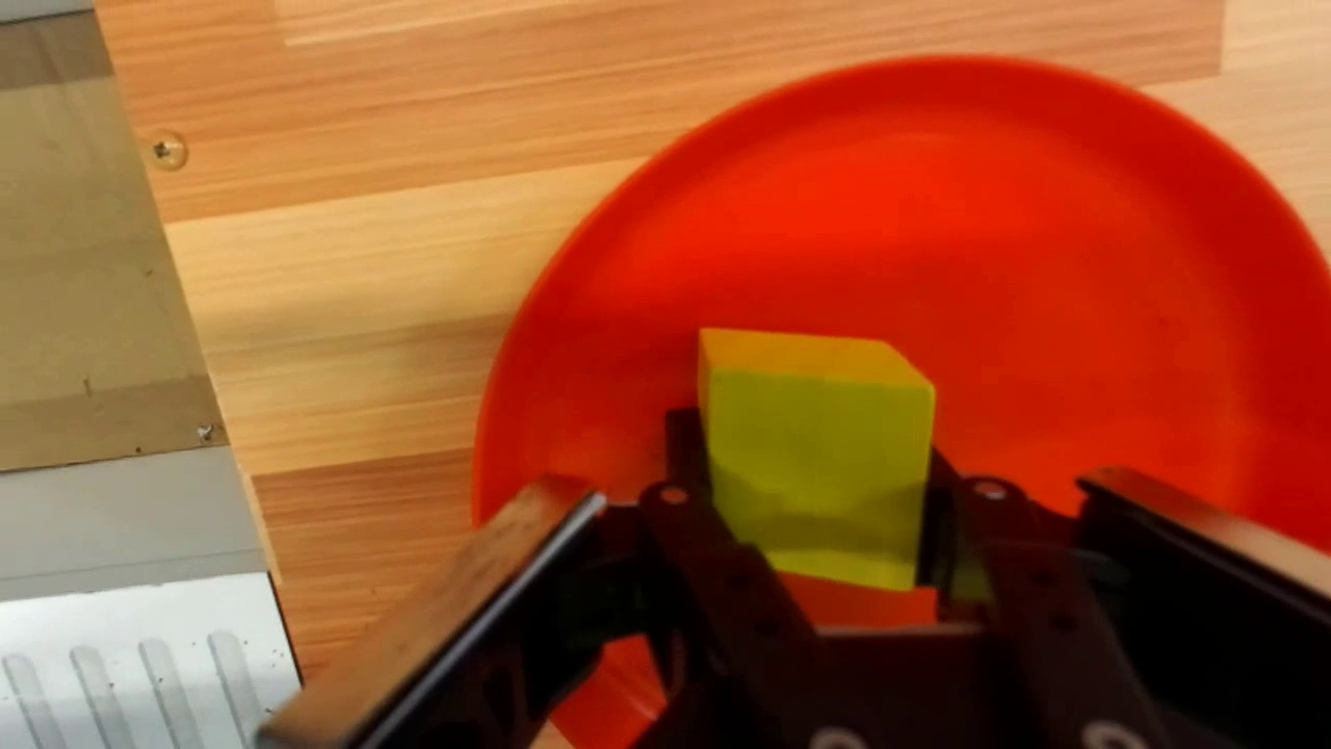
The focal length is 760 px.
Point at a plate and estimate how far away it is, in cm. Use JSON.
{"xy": [998, 229], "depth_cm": 17.8}
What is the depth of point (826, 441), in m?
0.14
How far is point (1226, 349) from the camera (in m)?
0.18
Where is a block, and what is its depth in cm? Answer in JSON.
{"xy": [819, 472], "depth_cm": 14.1}
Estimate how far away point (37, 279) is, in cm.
26.9
